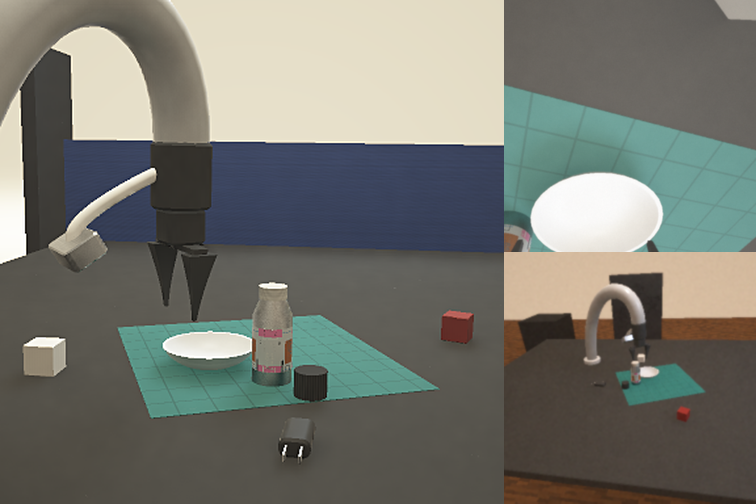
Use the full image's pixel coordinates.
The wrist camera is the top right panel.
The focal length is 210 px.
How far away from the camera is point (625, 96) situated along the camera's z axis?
14.5 centimetres

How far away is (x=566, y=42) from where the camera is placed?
0.121 metres

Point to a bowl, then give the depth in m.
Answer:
(596, 216), 0.188 m

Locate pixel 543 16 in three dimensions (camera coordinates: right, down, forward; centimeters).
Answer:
(-4.9, -6.1, 11.2)

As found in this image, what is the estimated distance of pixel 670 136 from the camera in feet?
0.548

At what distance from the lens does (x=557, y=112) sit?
13.8 cm

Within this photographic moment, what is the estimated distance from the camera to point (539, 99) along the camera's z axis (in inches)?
5.15

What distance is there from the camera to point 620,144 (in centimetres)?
16.1

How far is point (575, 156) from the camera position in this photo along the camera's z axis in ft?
0.515

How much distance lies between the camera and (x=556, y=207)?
6.70 inches

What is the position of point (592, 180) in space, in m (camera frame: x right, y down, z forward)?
(-0.032, 0.045, 0.166)

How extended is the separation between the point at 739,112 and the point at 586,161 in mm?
116
